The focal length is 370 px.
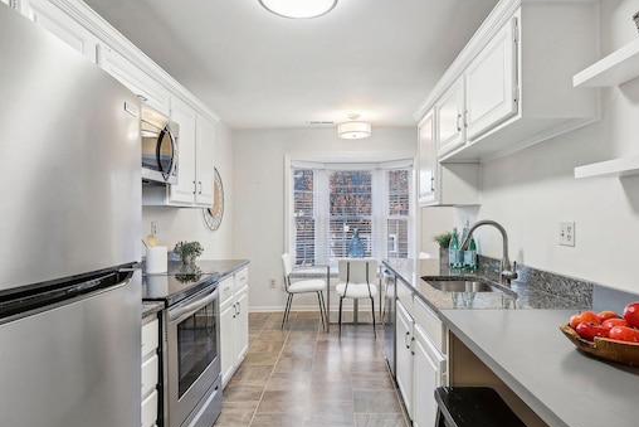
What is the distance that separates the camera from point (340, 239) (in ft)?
18.2

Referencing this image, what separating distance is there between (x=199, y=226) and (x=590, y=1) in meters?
3.61

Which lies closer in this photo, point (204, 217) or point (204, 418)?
point (204, 418)

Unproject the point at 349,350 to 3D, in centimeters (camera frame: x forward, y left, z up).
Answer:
(357, -29, -133)

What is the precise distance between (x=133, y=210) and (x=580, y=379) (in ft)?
4.26

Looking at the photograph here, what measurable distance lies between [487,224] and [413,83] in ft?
5.07

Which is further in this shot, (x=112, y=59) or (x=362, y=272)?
(x=362, y=272)

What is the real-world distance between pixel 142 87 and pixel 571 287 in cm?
252

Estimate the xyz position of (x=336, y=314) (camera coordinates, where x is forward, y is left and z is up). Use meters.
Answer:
(4.98, -0.24, -1.36)

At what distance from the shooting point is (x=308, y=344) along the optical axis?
3764 millimetres

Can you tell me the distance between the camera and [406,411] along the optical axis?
2353 millimetres

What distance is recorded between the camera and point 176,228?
3.47 metres

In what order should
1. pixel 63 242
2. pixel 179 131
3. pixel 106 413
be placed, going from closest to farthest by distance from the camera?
pixel 63 242 < pixel 106 413 < pixel 179 131

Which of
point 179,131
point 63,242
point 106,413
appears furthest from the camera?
point 179,131

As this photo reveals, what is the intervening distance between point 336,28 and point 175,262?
221 cm

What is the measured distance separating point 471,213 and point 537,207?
1.07 metres

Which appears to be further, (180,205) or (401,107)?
(401,107)

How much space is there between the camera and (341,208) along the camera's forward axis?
555 centimetres

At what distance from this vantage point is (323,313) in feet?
16.1

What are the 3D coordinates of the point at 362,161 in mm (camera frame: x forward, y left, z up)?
(5419, -644, 756)

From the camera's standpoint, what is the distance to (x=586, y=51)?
1.49 m

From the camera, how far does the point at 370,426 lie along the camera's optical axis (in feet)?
7.36

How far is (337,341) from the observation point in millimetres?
3827
